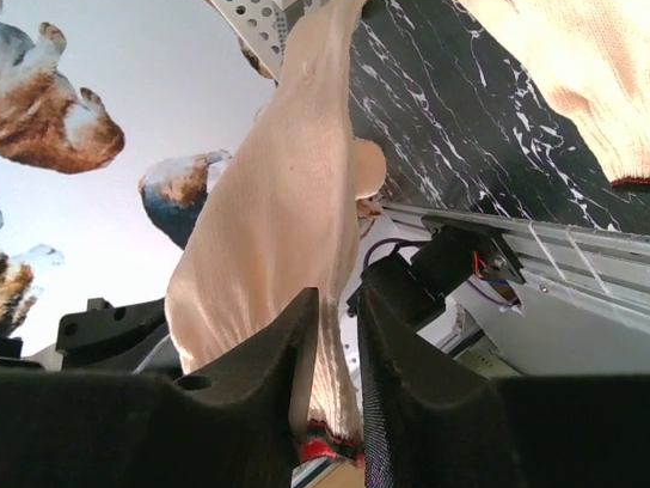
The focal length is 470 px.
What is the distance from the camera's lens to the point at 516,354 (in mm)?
736

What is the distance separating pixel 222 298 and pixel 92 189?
27.41 inches

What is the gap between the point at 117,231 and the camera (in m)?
0.787

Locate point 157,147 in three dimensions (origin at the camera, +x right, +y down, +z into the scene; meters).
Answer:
(-0.277, -0.159, 0.783)

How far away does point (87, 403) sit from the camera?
0.106 feet

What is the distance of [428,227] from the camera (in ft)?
2.070

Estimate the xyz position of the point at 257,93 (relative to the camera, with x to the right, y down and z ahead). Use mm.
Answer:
(-114, -256, 799)

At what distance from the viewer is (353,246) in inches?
6.27

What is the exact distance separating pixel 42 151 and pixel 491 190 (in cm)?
69.8

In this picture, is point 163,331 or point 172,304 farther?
point 163,331

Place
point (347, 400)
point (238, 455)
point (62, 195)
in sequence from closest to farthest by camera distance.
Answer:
point (238, 455), point (347, 400), point (62, 195)

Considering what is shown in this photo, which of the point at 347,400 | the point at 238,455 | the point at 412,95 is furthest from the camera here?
the point at 412,95

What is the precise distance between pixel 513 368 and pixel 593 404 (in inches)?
34.65

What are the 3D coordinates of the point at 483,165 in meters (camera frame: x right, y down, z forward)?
(0.130, -0.064, 0.377)

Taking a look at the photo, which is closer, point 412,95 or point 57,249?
point 412,95

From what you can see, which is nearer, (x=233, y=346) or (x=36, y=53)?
(x=233, y=346)

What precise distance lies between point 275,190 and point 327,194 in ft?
0.084

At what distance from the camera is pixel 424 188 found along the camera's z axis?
0.559m

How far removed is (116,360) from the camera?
242mm

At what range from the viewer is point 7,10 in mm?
723

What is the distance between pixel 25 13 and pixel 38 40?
0.133 ft

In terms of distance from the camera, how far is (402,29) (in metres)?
0.335

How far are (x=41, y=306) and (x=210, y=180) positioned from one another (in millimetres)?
342
